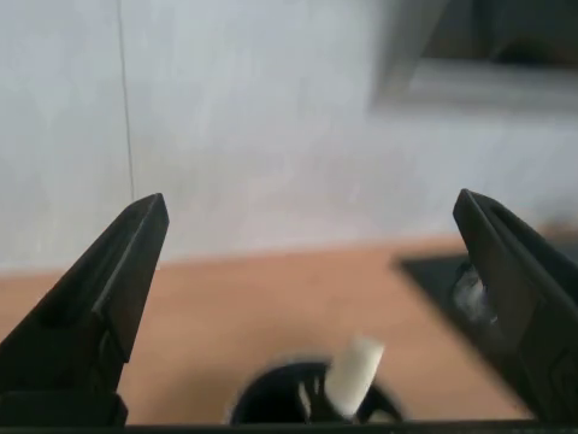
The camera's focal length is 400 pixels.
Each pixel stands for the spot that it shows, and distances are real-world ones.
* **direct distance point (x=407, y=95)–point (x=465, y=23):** 18.7 centimeters.
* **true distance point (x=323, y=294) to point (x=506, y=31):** 52.6 centimeters.
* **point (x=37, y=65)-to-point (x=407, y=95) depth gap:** 23.9 centimeters.
